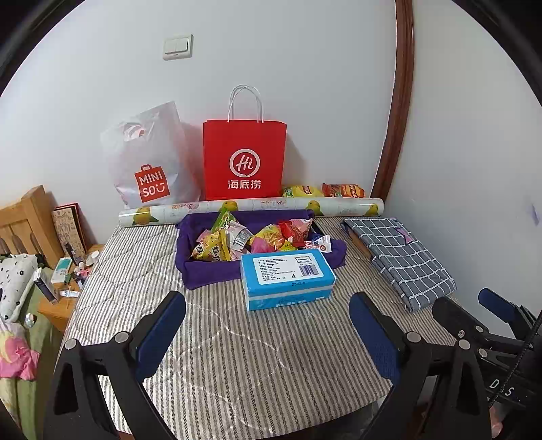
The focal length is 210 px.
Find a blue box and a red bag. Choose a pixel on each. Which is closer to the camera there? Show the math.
Blue box: pixel (275, 278), depth: about 33.6 cm
Red bag: pixel (243, 153), depth: about 53.6 cm
Depths: 33.6 < 53.6
Closer to the camera: blue box
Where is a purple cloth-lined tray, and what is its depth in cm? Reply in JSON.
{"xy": [198, 274], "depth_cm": 37.7}
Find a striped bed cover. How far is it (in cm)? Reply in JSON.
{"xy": [237, 373], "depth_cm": 24.8}
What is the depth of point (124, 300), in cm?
32.0
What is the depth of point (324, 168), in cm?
73.5
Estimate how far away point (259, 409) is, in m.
0.203
